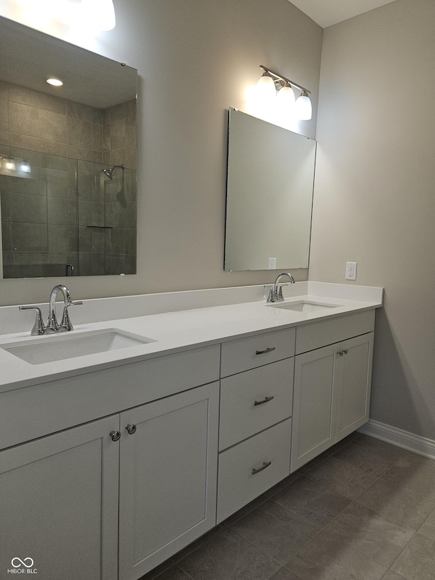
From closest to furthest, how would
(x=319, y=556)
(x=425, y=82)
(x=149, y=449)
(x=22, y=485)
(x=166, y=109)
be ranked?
(x=22, y=485), (x=149, y=449), (x=319, y=556), (x=166, y=109), (x=425, y=82)

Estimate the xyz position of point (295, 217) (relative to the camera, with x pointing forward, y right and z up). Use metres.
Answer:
(2.67, 0.50, 0.46)

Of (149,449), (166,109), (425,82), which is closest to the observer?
(149,449)

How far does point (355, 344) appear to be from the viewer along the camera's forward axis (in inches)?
91.3

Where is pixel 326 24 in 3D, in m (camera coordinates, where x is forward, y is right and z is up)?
(2.63, 0.68, 1.66)

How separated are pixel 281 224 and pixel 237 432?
1396mm

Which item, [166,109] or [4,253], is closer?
[4,253]

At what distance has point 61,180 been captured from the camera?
60.8 inches

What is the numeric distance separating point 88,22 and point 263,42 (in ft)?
3.64

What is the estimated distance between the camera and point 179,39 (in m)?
1.88

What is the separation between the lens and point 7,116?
139 centimetres

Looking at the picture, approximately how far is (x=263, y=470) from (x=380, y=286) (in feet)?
4.36

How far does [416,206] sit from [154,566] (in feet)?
6.94

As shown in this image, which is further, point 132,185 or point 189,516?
point 132,185

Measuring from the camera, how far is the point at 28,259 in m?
1.51

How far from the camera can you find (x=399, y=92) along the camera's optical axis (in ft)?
7.72

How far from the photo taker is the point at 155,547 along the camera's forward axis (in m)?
1.34

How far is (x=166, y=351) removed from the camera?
1.29 meters

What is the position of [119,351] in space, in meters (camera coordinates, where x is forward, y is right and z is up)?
(1.25, -0.29, -0.18)

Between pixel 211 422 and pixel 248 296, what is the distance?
1000 mm

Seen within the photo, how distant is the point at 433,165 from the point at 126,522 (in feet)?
7.26

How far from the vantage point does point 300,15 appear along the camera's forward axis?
8.18 ft

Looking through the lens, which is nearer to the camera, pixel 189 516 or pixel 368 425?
pixel 189 516
